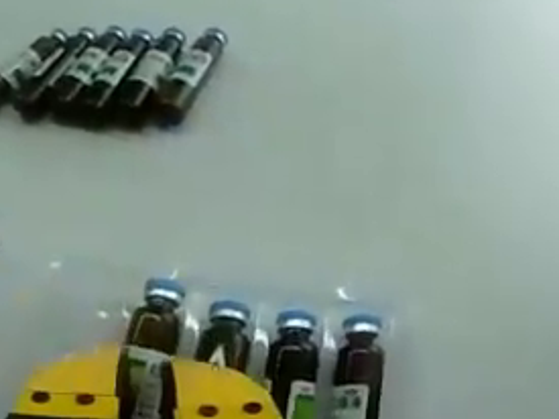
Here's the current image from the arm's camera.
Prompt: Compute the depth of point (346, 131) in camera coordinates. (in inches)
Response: about 8.6 in

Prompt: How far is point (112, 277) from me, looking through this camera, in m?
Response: about 0.162 m

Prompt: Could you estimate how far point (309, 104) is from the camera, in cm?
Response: about 22.5 cm

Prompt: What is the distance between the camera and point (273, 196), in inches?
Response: about 7.6 in

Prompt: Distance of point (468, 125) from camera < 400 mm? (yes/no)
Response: yes

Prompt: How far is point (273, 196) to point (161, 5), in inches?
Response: about 6.7 in

